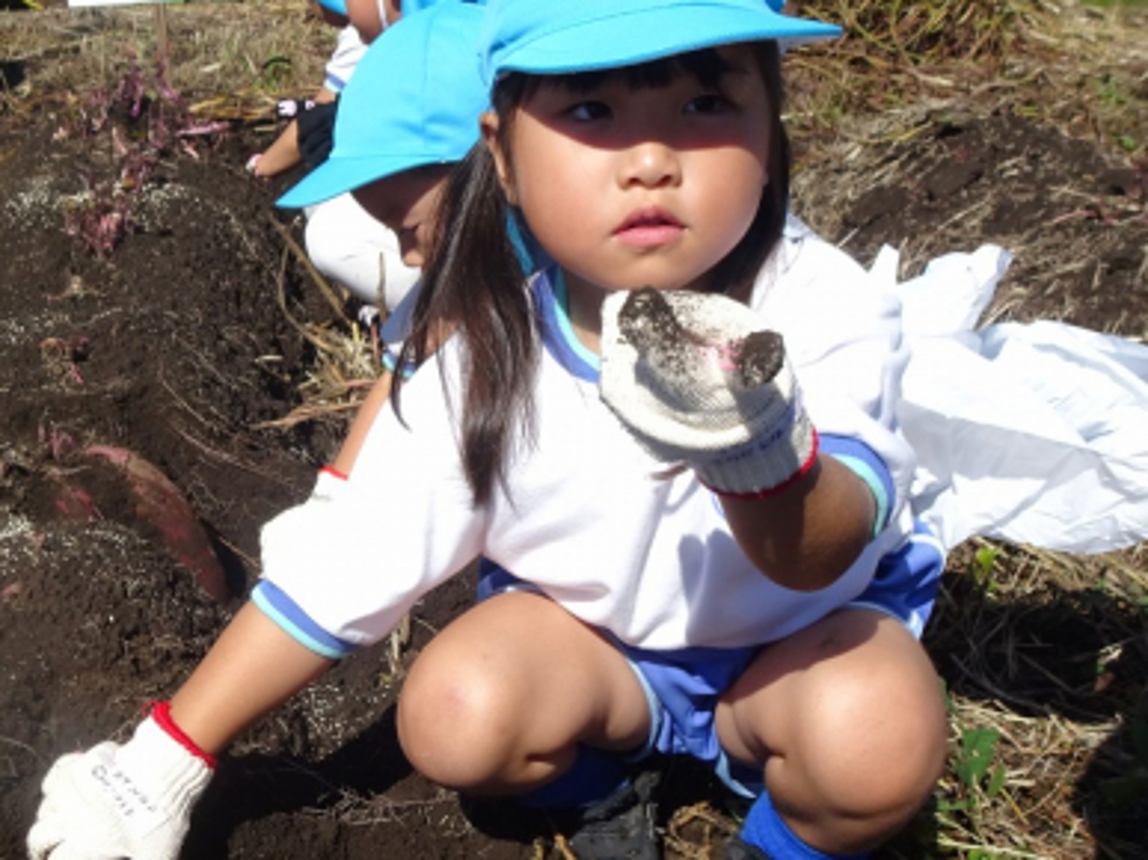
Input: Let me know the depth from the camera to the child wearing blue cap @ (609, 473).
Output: Its depth is about 140.7 cm.
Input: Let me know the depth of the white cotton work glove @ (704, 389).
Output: Its depth is about 108.7 cm.
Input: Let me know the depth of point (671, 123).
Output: Its depth is about 122.6 cm.
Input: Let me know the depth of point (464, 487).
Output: Its depth is about 143.0 cm.
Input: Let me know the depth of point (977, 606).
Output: Its depth is about 194.3 cm.
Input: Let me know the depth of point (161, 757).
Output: Its depth is about 150.2 cm.
